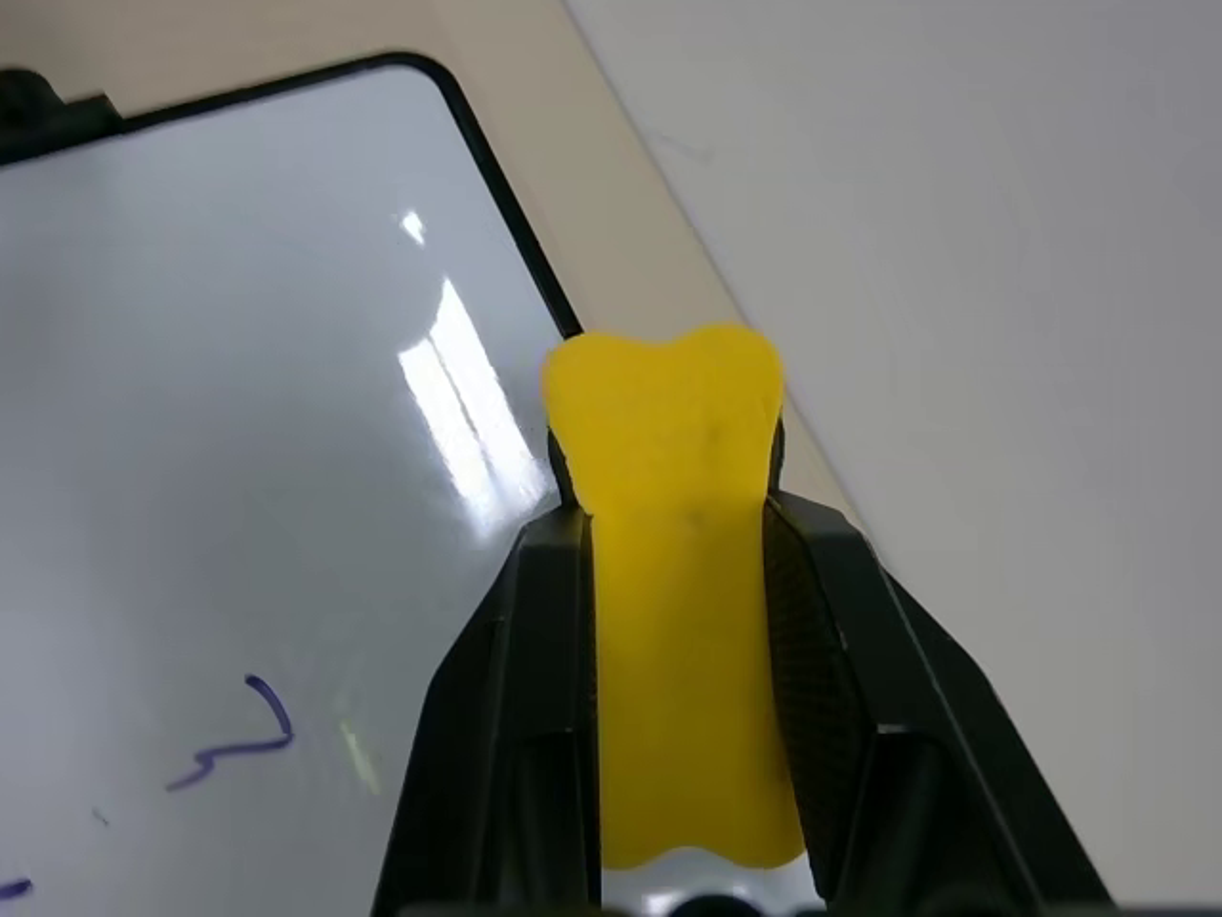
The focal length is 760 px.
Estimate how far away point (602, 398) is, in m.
0.10
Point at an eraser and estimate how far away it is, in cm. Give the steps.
Pixel: (680, 572)
Edge pixels: (659, 343), (699, 848)
Span in pixels = √((699 − 659)² + (848 − 343)²) = 507 px
Physical span ≈ 6.3 cm
Depth = focal length × physical span ÷ span in pixels = 760 × 6.3 ÷ 507 = 9.4 cm
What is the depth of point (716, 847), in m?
0.08
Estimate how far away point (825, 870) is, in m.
0.07
